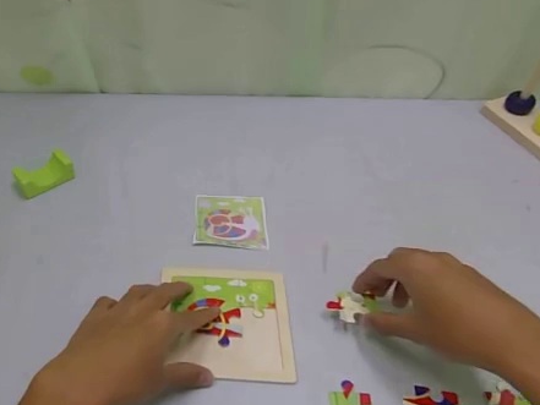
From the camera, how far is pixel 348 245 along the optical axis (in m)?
0.62

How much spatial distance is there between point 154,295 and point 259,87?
13.91 inches

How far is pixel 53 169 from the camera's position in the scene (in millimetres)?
608

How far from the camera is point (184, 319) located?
47.9 centimetres

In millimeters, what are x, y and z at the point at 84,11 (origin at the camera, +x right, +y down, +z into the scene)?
(-201, -234, 619)

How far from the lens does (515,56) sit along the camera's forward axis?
0.71 m

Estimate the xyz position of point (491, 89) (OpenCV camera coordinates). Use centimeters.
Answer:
(24.0, -14.4, 74.3)

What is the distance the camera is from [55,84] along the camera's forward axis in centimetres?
70.7

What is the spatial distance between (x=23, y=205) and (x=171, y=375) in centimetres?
25.7

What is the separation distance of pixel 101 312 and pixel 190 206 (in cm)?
18.4

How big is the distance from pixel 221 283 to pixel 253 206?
0.11 m

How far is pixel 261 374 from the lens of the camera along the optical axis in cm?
51.7

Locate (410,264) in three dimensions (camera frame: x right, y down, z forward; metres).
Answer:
(0.098, 0.048, 0.497)

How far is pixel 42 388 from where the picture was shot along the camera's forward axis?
0.39 m

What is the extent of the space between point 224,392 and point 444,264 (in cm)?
19.8

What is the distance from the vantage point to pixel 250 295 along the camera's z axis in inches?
22.14

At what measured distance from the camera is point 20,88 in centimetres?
71.4
